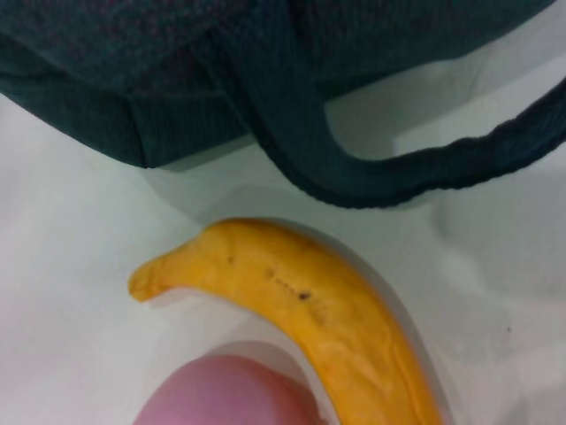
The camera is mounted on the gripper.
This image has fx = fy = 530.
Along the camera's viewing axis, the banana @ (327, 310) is 18 cm out.
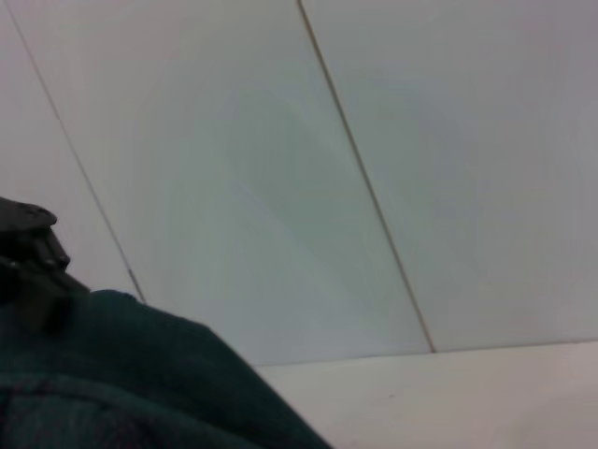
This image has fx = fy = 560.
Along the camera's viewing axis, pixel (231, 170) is 53 cm out.
